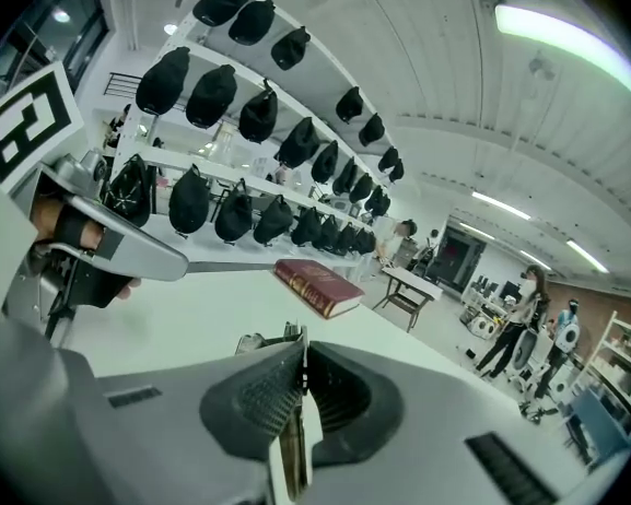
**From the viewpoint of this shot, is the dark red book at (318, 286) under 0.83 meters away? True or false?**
true

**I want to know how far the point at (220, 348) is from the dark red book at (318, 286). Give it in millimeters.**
242 millimeters

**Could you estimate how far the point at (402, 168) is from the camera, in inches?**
I'd estimate 59.8 inches.

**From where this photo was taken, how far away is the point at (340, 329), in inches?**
About 12.7 inches.

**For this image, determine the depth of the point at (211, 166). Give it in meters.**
0.528 meters, roughly.

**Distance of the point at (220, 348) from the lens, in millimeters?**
Close to 181 millimeters.

